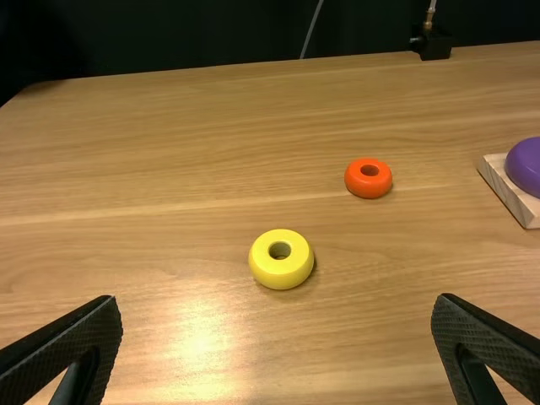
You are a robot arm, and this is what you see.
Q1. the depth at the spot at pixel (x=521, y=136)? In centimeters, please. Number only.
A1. 36.3

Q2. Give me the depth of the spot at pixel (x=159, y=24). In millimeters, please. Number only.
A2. 549

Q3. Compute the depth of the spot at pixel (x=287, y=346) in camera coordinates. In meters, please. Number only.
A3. 0.209

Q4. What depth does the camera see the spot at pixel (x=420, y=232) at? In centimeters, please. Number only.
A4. 27.1

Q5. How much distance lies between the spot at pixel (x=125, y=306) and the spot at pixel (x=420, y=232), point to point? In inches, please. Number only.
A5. 9.3

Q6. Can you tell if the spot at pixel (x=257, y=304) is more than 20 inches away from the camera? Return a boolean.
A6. False

